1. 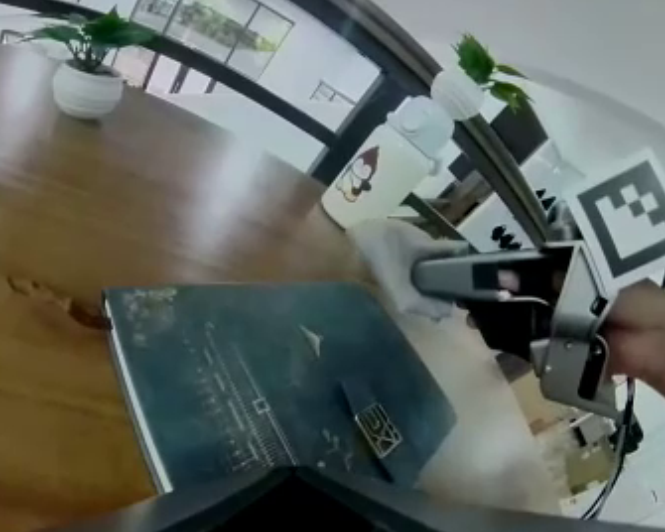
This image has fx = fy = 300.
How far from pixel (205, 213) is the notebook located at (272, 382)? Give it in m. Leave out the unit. 0.147
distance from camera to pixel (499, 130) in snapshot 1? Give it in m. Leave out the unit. 3.443
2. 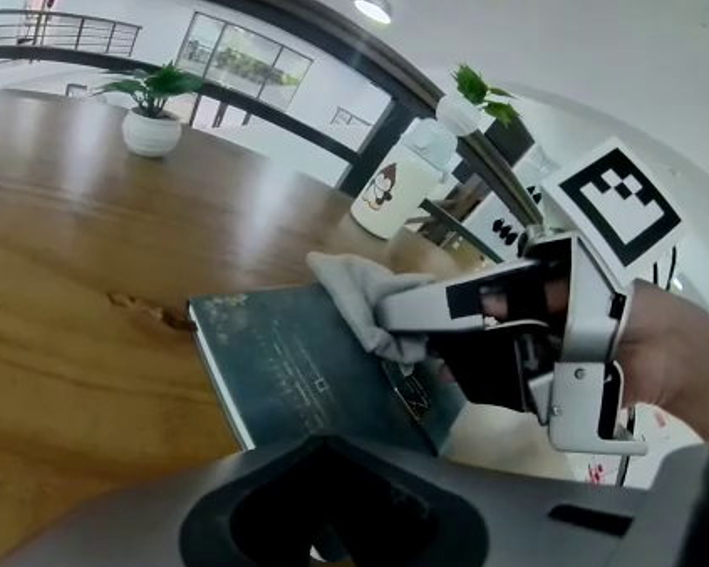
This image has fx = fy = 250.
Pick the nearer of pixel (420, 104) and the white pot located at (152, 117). white pot located at (152, 117)
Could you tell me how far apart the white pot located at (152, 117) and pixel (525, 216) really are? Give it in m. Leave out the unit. 0.999
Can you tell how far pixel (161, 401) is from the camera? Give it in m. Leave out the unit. 0.083
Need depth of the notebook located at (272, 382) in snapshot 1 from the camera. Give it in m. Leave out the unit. 0.126
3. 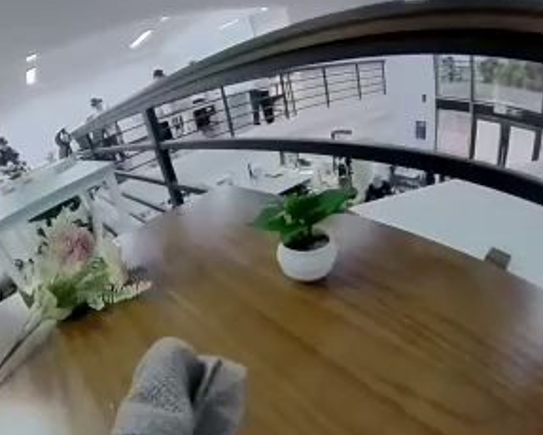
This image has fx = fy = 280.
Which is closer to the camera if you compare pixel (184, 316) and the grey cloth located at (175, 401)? grey cloth located at (175, 401)
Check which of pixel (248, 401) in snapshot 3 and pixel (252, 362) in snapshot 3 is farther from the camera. pixel (252, 362) in snapshot 3
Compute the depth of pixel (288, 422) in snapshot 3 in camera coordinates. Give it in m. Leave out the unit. 0.172
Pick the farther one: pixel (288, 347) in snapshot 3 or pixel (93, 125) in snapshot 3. pixel (93, 125) in snapshot 3
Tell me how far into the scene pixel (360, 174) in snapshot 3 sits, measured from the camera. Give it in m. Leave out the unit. 4.727
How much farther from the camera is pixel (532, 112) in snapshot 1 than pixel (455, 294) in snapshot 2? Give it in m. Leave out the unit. 3.159
